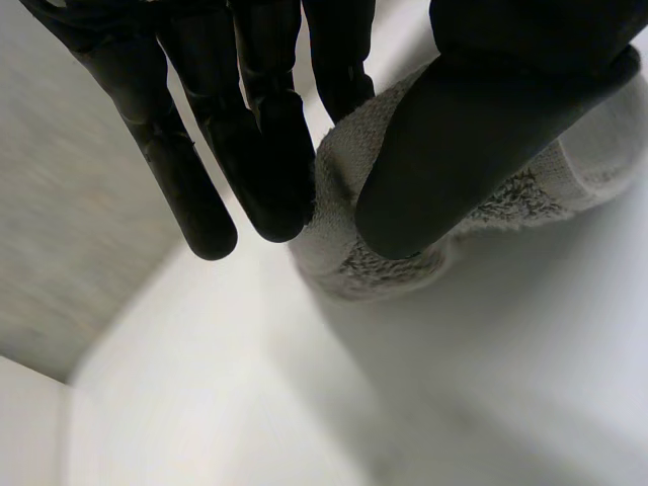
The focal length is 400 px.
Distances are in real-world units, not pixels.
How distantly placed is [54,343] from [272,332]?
1.544ft

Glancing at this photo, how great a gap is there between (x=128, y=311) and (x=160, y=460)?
14.28 inches

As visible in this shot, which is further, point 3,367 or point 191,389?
point 3,367

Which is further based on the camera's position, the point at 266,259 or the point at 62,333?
the point at 62,333

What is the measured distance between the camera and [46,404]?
1.788 ft

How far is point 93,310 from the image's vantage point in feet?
2.12

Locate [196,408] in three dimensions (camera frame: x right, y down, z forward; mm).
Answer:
(-118, 150, 365)

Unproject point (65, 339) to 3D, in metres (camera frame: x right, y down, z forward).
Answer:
(-0.417, 0.150, 0.633)

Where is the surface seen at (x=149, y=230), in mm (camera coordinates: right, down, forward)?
(-295, -27, 665)

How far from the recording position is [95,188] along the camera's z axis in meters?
0.61

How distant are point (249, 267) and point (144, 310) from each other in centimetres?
24.4

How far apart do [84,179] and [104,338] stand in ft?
0.84

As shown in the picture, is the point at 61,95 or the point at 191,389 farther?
the point at 61,95

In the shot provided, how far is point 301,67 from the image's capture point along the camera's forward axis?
744 millimetres

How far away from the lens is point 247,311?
0.42 meters

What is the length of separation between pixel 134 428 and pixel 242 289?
18.2 cm

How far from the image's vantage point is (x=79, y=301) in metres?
0.63

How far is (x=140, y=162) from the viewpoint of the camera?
0.64 metres

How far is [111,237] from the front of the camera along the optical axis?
2.093 ft

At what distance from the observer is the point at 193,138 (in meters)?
0.67

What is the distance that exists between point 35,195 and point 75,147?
0.09 metres
